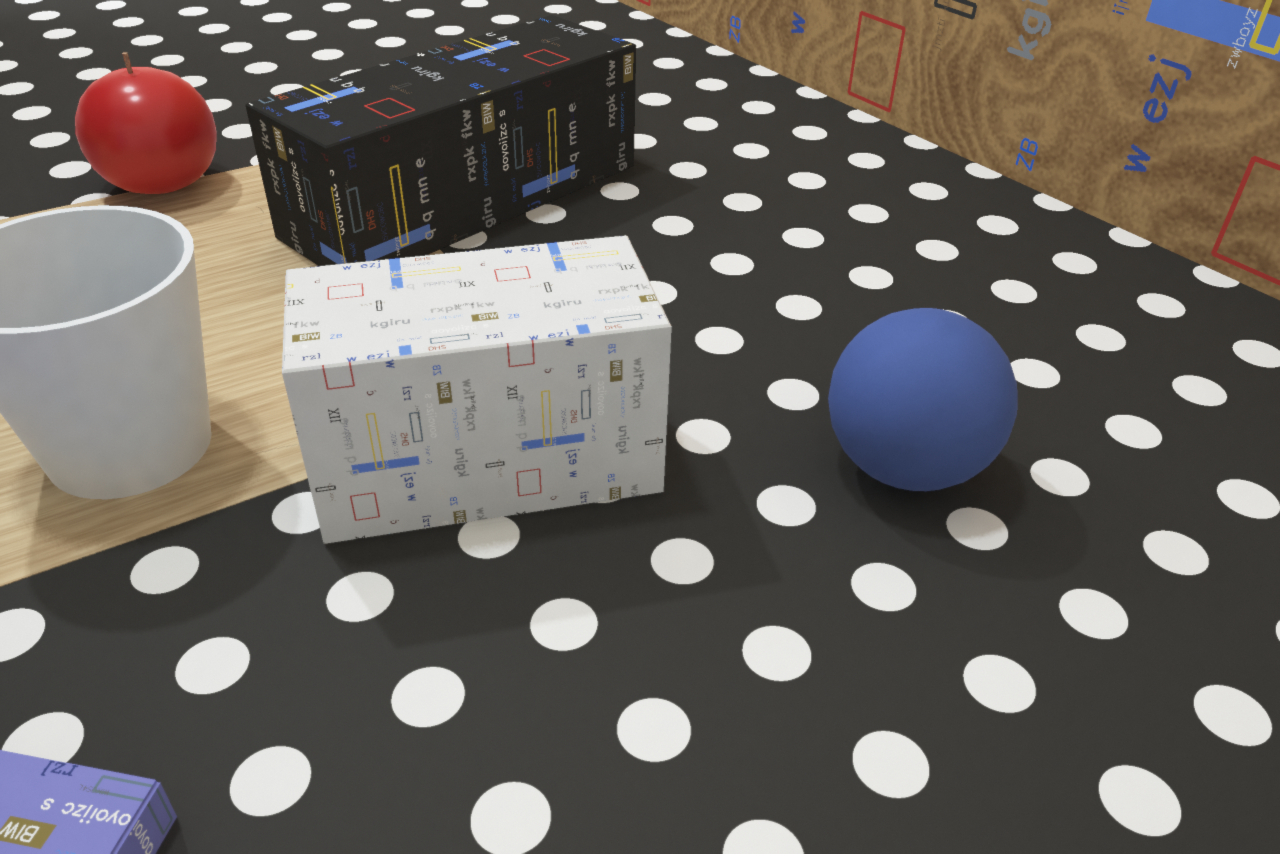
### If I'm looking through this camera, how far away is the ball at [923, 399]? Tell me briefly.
The ball at [923, 399] sits 34.3 centimetres from the camera.

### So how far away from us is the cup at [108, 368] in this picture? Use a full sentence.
The distance between the lens and the cup at [108, 368] is 33.3 centimetres.

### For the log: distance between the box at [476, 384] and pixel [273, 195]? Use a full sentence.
In the real scene, the box at [476, 384] and pixel [273, 195] are separated by 23.6 centimetres, point to point.

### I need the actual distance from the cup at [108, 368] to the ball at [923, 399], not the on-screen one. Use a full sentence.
The direct distance between the cup at [108, 368] and the ball at [923, 399] works out to 26.8 centimetres.

